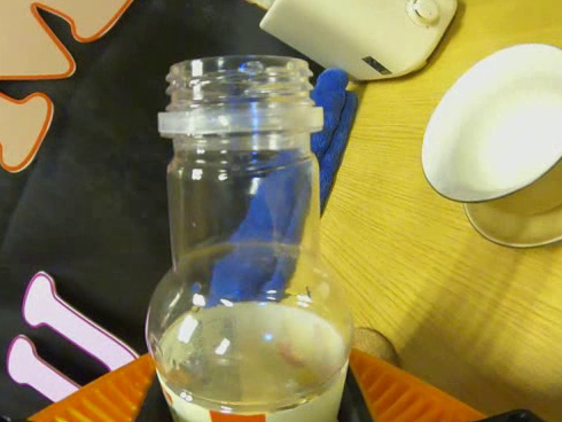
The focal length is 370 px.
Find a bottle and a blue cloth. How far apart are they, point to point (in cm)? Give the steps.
Bottle: at (250, 331), depth: about 8.4 cm
Blue cloth: at (250, 272), depth: about 8.4 cm
Difference across the image: about 1.7 cm
Depth difference = 8.4 - 8.4 = 0.0 cm
Total distance = sqrt(difference across the image^2 + depth difference^2) = sqrt(1.7^2 + 0.0^2) = 1.7 cm
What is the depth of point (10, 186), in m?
0.426
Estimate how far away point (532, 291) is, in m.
0.121
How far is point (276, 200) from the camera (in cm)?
8.2
